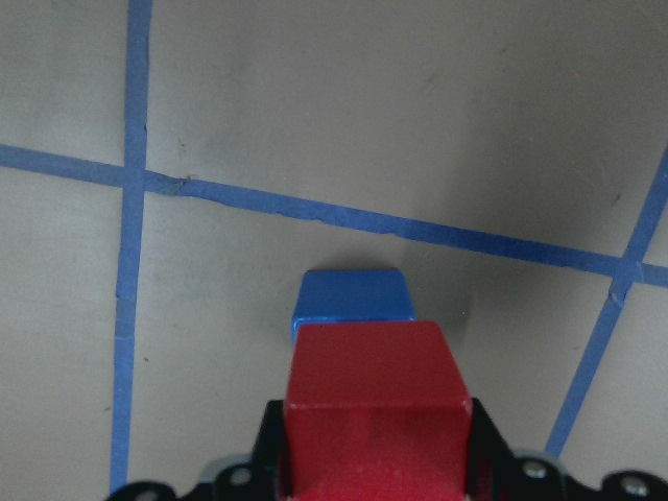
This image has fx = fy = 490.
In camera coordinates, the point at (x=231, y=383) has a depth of 26cm.
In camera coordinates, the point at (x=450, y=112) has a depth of 21cm.
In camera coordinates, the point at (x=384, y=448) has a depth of 13cm.
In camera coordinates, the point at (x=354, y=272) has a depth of 23cm.
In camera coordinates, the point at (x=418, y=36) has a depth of 20cm.
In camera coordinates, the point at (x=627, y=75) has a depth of 20cm.
